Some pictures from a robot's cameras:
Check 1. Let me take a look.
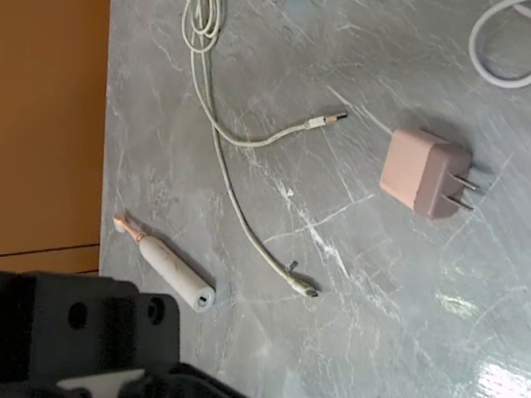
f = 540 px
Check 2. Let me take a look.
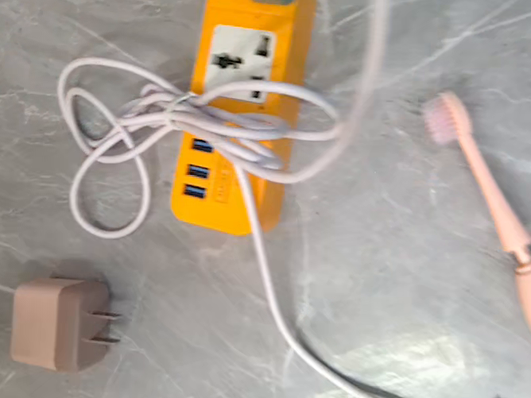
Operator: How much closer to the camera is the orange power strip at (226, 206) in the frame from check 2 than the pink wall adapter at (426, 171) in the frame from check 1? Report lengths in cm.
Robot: 5.2 cm
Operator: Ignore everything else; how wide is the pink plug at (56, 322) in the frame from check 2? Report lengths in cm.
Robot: approximately 5.1 cm
